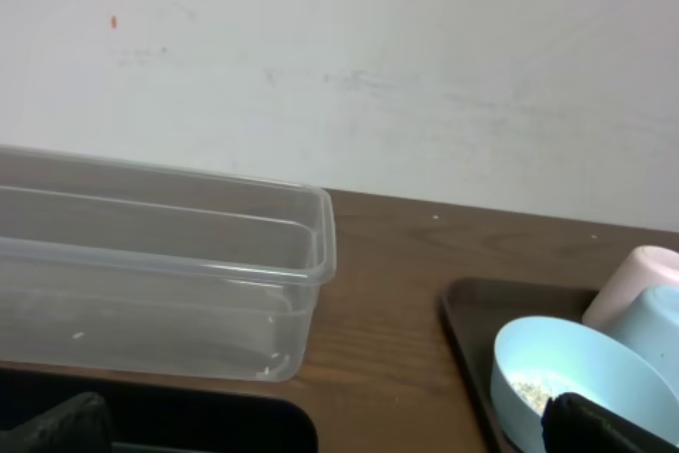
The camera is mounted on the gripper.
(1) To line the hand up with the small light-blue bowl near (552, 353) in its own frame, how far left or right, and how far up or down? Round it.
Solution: 7 inches right, then 6 inches down
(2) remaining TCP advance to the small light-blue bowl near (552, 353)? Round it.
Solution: ~8 inches
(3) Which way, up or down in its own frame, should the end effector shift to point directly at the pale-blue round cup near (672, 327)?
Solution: down
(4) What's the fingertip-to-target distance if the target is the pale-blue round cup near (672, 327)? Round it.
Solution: ~12 inches
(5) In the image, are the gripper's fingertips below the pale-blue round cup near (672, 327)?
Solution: yes
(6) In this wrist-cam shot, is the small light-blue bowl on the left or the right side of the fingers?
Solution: right
